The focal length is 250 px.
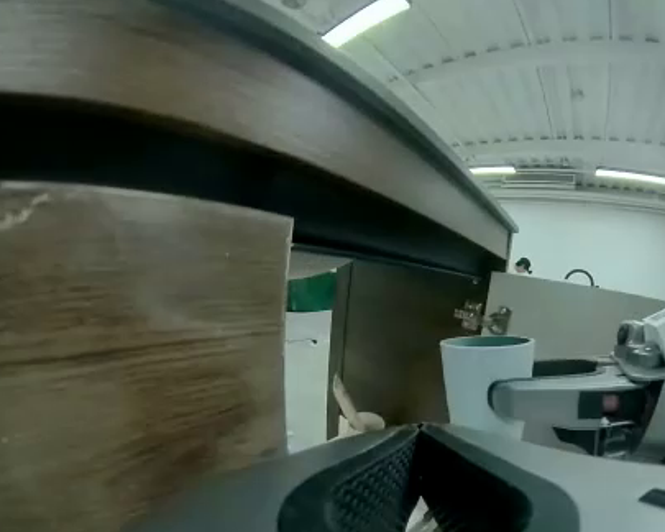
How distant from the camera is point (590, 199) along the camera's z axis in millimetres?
2749

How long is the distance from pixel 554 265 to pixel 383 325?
4626mm

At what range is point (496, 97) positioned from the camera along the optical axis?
2.31 metres

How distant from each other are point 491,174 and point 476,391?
16.711 ft

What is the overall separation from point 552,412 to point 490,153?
168.85 inches

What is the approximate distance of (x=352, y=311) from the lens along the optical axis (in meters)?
0.67

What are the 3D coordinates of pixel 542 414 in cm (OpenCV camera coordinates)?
(13.0, 9.4, 10.1)

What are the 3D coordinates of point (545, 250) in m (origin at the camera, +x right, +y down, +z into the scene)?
(3.770, -0.441, 3.424)

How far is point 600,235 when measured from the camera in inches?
106.04

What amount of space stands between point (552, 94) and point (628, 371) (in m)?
3.42

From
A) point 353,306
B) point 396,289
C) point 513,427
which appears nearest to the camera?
point 513,427

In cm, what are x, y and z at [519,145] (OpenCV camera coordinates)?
(258.4, -194.4, 287.3)

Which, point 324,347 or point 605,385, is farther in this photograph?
point 324,347

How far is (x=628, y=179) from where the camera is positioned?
2.22 meters

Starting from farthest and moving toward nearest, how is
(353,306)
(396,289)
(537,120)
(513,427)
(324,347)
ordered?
(537,120) → (324,347) → (353,306) → (396,289) → (513,427)

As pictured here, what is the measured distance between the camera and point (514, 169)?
3169mm

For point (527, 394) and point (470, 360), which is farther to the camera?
point (470, 360)

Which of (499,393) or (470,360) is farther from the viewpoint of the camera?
(470,360)

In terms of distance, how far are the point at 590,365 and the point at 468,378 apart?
117 millimetres

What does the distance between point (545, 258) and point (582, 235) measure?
2.630 ft

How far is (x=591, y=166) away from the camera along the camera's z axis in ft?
8.15

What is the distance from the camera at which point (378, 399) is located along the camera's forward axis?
578mm

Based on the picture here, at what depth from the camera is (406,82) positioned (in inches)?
93.61
